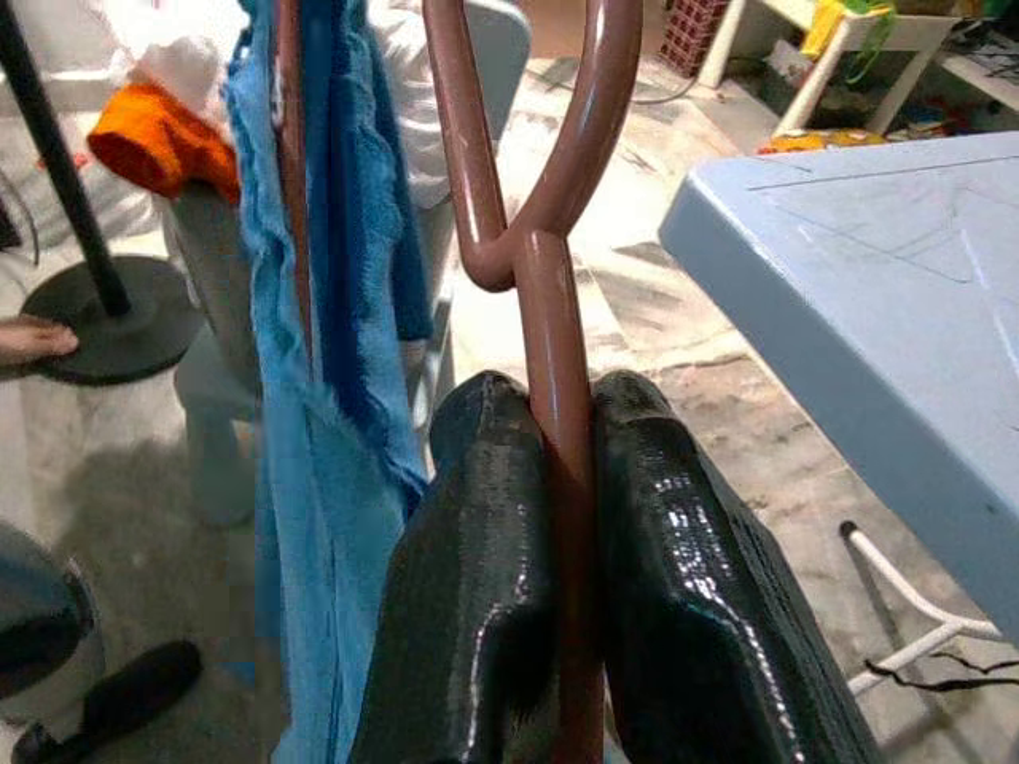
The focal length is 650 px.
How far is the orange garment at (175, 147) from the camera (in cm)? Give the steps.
True size ≈ 6.0 cm
Edge pixels: (144, 187), (198, 119)
Size in the image = √((198 - 144)² + (187 - 119)²) = 87 px
Depth = focal length × true size / size in the image = 650 × 6.0 / 87 = 44.8 cm
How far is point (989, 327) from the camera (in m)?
0.301
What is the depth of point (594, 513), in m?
0.074
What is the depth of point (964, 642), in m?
1.007
